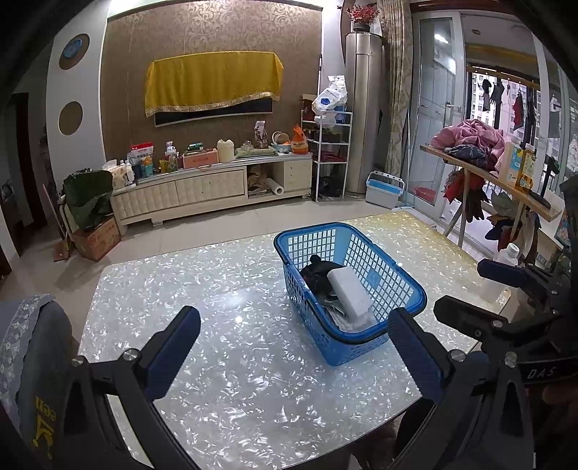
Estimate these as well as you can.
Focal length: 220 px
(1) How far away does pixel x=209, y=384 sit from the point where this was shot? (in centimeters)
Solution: 28.8 cm
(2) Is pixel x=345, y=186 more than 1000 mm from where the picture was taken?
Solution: Yes
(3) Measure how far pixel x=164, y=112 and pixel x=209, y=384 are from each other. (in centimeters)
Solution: 184.5 cm
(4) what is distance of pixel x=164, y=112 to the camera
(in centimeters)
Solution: 132.2 cm
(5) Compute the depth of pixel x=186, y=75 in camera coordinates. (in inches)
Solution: 47.7 in
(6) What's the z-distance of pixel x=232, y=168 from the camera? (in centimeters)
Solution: 155.8 cm
